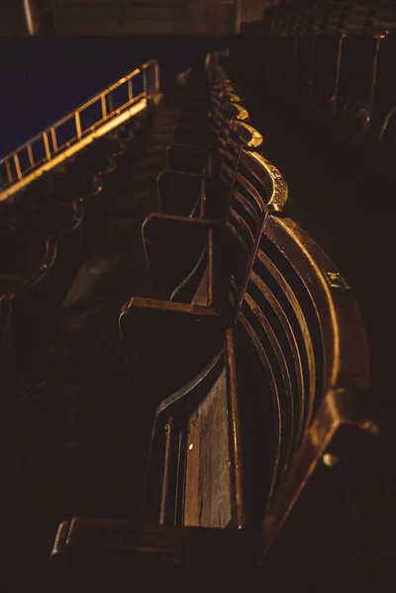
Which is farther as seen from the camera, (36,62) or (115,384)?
(36,62)

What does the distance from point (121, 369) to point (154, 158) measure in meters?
2.49

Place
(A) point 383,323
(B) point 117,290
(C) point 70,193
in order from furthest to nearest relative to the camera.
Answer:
(C) point 70,193, (B) point 117,290, (A) point 383,323

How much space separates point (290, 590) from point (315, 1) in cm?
706

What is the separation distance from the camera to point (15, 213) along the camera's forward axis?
128 inches

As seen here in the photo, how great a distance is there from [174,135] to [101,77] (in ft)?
26.2

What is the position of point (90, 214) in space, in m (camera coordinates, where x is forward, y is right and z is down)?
(1.91, -0.50, -0.38)

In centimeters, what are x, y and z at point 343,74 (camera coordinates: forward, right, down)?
(237, 84, -129)

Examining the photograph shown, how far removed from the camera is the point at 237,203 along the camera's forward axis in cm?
106

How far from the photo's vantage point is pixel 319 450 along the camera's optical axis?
1.09 feet

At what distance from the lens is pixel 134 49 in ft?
28.8

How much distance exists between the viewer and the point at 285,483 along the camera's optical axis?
1.32 ft

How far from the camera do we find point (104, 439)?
42.8 inches

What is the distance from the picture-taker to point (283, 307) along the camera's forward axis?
625 millimetres

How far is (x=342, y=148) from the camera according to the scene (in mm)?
2793

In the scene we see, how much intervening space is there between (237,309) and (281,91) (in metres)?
4.15

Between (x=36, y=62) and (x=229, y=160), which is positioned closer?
(x=229, y=160)

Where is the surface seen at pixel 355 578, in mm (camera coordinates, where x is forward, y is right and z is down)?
(695, 269, 482)

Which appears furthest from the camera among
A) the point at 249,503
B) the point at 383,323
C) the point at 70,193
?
the point at 70,193

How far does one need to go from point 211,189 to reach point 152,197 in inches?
45.9

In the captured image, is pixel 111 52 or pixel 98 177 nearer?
pixel 98 177

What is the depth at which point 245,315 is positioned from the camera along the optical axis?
2.66ft

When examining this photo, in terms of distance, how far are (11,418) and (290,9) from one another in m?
7.32
